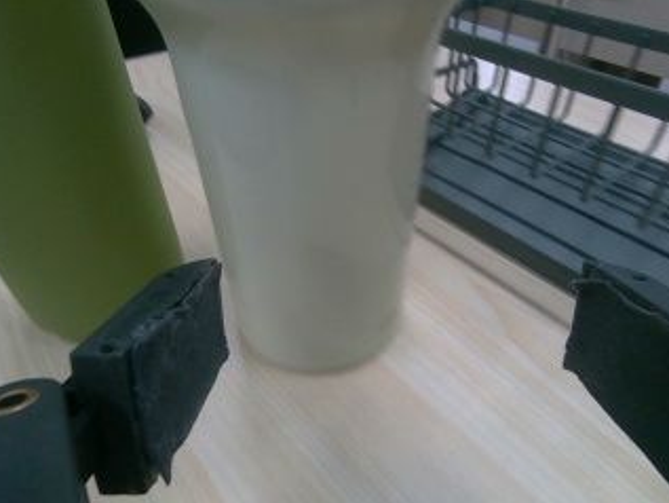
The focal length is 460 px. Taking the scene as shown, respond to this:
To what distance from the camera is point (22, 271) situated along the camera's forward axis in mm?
180

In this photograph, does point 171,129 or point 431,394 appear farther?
point 171,129

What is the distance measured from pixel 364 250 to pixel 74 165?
0.102 meters

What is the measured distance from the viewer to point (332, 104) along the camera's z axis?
120mm

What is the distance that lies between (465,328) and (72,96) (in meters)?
0.179

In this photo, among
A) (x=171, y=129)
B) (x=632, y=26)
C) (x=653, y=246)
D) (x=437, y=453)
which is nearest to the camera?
(x=437, y=453)

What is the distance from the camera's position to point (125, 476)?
69 mm

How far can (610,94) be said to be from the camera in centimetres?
17.6

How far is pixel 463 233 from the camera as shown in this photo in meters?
0.263

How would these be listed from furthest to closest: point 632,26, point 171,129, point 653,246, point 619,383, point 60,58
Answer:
point 171,129 > point 632,26 > point 653,246 > point 60,58 > point 619,383

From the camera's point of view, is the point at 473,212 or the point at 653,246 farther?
the point at 473,212

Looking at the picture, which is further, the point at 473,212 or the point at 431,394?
the point at 473,212

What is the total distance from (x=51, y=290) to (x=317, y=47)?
147 mm

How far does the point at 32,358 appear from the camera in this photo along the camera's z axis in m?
0.203

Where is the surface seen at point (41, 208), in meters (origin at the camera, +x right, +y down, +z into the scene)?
(-0.101, -0.015, 0.162)

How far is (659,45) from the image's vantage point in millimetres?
252

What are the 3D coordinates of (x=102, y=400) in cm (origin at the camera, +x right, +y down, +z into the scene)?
(-3.3, 2.1, 6.6)

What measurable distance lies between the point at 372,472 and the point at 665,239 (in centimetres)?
18.2

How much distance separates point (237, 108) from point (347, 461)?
0.126m

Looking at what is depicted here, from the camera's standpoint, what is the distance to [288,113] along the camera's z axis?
12.1cm

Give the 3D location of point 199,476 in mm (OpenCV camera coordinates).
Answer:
(-48, 80, 164)

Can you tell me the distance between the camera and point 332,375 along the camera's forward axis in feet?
0.637

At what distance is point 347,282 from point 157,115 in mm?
289
